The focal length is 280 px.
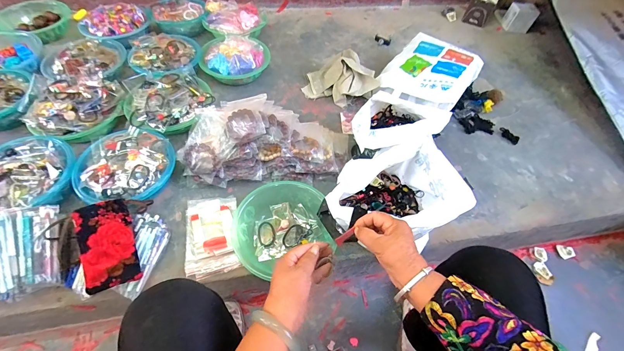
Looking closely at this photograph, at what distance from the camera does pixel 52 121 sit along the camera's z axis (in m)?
0.73

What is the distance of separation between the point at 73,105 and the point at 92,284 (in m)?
0.50

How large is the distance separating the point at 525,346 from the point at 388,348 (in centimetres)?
53.2

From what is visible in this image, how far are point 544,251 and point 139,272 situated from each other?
45.63 inches

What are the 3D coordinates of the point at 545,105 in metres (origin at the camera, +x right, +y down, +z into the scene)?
(0.879, -0.265, 1.064)

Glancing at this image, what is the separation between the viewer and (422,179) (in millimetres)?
664

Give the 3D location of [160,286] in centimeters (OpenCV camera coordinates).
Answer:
(-18.7, 13.7, 35.0)

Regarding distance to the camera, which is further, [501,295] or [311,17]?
[311,17]

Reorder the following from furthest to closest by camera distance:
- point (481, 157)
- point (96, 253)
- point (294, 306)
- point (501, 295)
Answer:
point (481, 157), point (96, 253), point (501, 295), point (294, 306)

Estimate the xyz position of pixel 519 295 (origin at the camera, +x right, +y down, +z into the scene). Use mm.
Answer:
(310, 180, 423)

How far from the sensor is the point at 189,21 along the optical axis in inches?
42.92

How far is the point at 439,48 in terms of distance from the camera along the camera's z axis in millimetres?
1009

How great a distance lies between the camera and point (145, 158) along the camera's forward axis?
2.252 ft

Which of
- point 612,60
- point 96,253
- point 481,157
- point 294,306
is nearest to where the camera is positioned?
point 294,306

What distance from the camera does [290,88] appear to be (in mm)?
1014

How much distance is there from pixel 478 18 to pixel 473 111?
71.7 cm

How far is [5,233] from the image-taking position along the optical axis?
544 millimetres

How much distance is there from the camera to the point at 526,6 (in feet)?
4.38

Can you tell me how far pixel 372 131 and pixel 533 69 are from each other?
0.98 meters

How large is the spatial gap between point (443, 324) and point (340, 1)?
4.791 feet

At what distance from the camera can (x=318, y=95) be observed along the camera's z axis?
3.241ft

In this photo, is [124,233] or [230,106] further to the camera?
[230,106]

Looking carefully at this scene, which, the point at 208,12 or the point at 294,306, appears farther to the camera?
the point at 208,12
